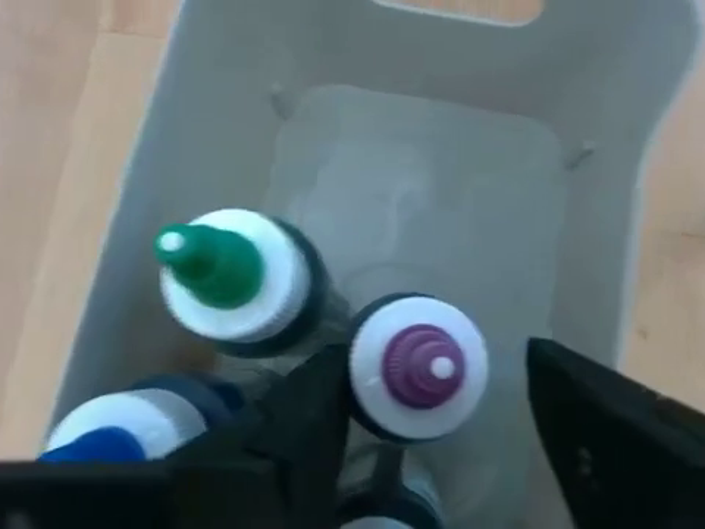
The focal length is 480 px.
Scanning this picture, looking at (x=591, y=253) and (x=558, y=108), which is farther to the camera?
(x=558, y=108)

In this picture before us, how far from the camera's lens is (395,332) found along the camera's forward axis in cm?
9.3

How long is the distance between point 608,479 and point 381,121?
0.167 meters

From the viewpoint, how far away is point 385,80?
7.83 inches

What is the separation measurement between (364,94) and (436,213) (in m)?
0.061

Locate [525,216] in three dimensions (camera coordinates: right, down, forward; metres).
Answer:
(0.072, -0.020, 0.192)

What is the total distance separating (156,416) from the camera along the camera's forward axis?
92mm

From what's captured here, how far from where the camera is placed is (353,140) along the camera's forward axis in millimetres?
204

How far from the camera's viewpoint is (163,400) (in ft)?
0.315

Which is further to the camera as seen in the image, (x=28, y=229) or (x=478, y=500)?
(x=28, y=229)

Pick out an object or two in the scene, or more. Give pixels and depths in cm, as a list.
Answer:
- grey tray (360, 163): 20.2 cm

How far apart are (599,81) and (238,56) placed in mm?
127

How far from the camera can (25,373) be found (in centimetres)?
20.2

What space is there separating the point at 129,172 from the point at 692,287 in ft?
0.673

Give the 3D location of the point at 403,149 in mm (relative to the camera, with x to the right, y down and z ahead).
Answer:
(22, -49, 202)

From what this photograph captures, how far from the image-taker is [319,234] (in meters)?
0.199

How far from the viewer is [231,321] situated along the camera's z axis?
9.5 cm

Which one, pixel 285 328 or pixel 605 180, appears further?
pixel 605 180
